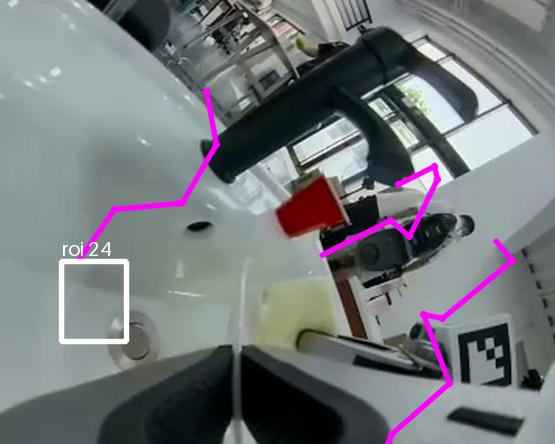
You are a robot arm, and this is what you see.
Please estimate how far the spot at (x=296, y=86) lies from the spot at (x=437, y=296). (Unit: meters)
~3.661m
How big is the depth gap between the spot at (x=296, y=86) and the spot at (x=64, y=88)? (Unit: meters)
~0.089m
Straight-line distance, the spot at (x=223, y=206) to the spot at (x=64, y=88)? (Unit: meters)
~0.140m
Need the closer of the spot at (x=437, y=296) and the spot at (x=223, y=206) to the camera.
the spot at (x=223, y=206)
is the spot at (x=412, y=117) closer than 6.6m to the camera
yes
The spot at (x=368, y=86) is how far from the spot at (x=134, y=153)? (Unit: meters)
~0.172m
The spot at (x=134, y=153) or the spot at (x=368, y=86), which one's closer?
the spot at (x=134, y=153)
